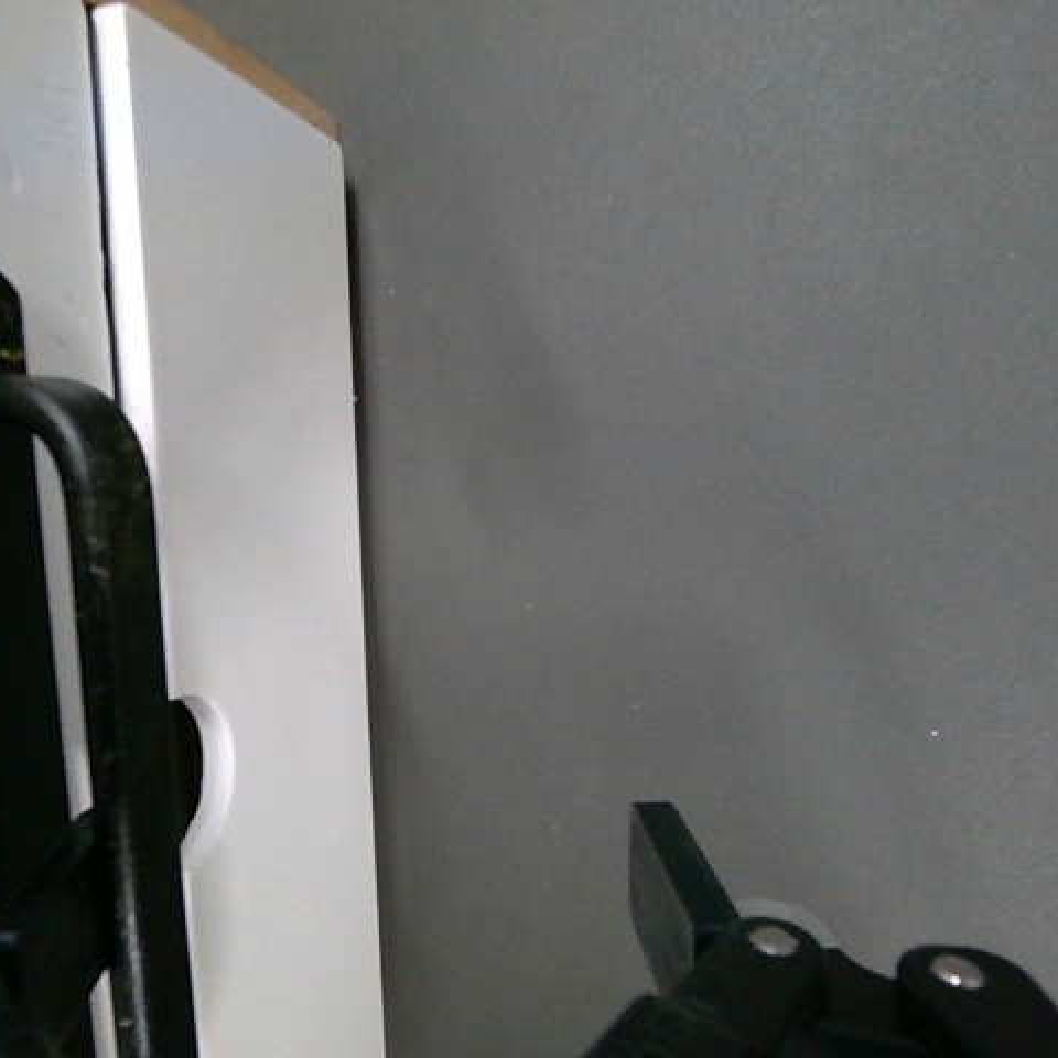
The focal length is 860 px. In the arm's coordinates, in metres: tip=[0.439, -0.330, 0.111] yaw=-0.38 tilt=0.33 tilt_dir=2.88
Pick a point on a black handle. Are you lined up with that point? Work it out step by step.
Black handle: pixel (102, 662)
Going straight down, the gripper lands at: (528, 683)
Offset right in the image ≈ -0.026 m
Offset up in the image ≈ 0.049 m
Image right, in the arm's axes = (cos(yaw), sin(yaw)) = (cos(-0.38), sin(-0.38)) = (0.929, -0.371)
Image up, in the arm's axes = (-sin(yaw), cos(yaw)) = (0.371, 0.929)
Move = offset right · image right + offset up · image up = -0.026 · (0.929, -0.371) + 0.049 · (0.371, 0.929) = (-0.006, 0.055) m
Target = tip + move = (0.439, -0.330) + (-0.006, 0.055) = (0.433, -0.275) m
Length of the move = √((-0.006)² + 0.055²) = 0.055 m
Lined up (within 0.02 m)? 0.055 ≥ 0.02, so no
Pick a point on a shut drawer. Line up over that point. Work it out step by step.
Shut drawer: pixel (247, 554)
Going straight down, the gripper lands at: (528, 683)
Offset right in the image ≈ -0.050 m
Offset up in the image ≈ 0.053 m
Image right, in the arm's axes = (cos(yaw), sin(yaw)) = (cos(-0.38), sin(-0.38)) = (0.929, -0.371)
Image up, in the arm's axes = (-sin(yaw), cos(yaw)) = (0.371, 0.929)
Move = offset right · image right + offset up · image up = -0.050 · (0.929, -0.371) + 0.053 · (0.371, 0.929) = (-0.027, 0.068) m
Target = tip + move = (0.439, -0.330) + (-0.027, 0.068) = (0.412, -0.262) m
Length of the move = √((-0.027)² + 0.068²) = 0.073 m
Lined up to begin with (within 0.02 m)? 0.073 ≥ 0.02, so no
